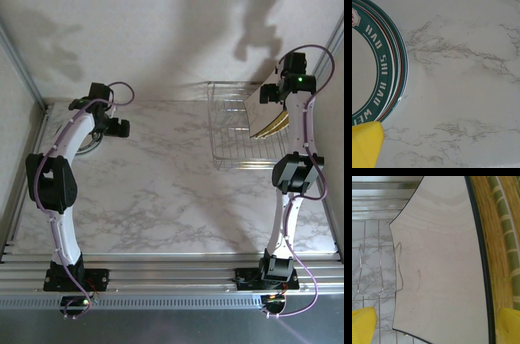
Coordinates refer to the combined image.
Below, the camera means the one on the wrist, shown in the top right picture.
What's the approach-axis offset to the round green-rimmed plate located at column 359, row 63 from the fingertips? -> About 11.4 centimetres.
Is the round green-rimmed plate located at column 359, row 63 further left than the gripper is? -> Yes.
